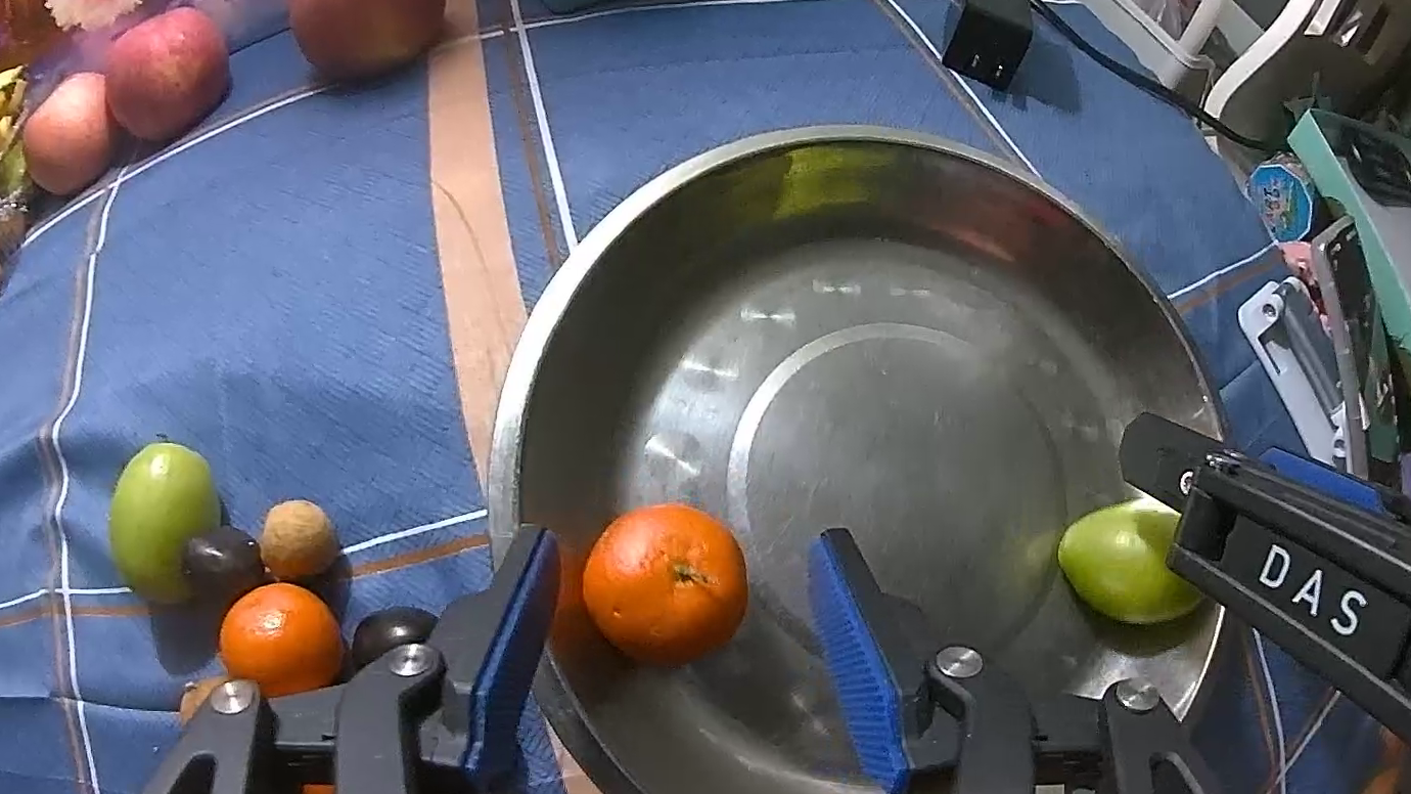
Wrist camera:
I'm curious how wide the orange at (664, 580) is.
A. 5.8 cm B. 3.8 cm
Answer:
B
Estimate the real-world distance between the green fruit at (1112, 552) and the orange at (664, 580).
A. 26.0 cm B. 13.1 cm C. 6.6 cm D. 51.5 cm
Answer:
B
